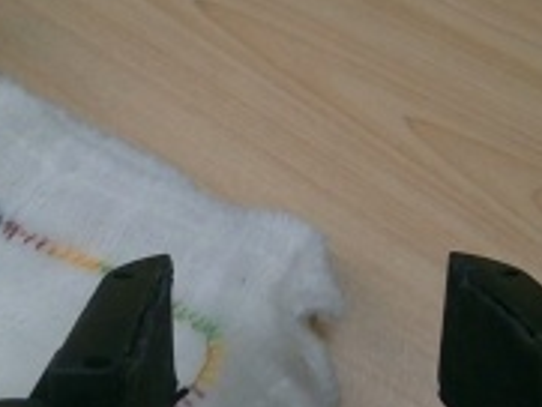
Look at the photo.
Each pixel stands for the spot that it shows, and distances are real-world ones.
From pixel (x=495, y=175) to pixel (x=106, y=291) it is 12.4 centimetres.
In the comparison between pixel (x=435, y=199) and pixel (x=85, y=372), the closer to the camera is pixel (x=85, y=372).
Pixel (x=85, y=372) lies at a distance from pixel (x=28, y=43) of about 15.2 centimetres.
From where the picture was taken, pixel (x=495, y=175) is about 17.6 centimetres away.
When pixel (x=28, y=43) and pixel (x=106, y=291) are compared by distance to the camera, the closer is pixel (x=106, y=291).
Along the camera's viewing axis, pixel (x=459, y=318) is 9.0 centimetres out.
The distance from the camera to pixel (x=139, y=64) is 19.0 centimetres.
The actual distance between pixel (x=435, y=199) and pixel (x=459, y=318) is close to 8.3 centimetres.
